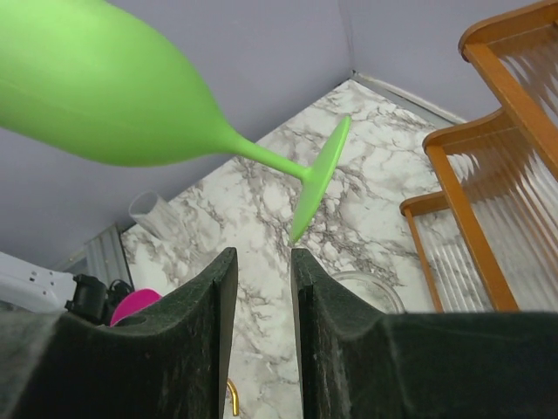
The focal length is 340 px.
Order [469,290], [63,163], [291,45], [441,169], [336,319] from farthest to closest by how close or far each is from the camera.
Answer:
[291,45] > [63,163] > [469,290] > [441,169] > [336,319]

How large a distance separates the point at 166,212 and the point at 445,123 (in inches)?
22.42

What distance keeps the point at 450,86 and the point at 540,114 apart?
438 mm

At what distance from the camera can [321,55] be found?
2.837 feet

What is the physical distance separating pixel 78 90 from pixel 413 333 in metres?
0.17

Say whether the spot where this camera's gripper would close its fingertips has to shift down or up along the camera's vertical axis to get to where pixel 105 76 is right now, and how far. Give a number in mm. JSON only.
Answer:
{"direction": "up", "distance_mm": 77}

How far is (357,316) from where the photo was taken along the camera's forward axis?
0.07 metres

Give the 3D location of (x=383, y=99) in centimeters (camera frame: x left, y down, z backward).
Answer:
(-23.9, -25.9, -79.8)

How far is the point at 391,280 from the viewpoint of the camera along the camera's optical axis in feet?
1.77

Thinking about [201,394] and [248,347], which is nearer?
[201,394]

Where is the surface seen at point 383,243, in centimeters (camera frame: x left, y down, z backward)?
(-17.4, 5.4, -58.4)

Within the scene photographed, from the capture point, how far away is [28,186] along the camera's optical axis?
712 mm

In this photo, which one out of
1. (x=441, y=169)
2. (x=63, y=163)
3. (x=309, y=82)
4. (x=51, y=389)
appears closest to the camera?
(x=51, y=389)

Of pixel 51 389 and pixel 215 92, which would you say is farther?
pixel 215 92

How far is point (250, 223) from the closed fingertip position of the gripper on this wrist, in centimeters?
56.6

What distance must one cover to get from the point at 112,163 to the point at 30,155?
658 mm

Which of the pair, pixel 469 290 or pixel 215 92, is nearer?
pixel 469 290

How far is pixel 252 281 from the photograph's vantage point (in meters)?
0.63

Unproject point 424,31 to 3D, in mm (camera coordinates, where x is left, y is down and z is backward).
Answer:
(-271, -338, -641)

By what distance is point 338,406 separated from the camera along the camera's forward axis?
0.06 metres

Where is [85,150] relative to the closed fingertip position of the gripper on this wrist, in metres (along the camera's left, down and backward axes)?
(0.088, -0.048, -0.017)

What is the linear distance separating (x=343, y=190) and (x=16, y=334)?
0.67 meters

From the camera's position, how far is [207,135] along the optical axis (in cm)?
17.6

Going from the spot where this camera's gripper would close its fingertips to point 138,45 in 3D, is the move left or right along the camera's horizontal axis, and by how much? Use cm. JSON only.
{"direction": "left", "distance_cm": 5.9}

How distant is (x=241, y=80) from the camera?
80.3 centimetres

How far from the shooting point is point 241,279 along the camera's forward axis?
0.64 meters

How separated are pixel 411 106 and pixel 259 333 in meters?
0.58
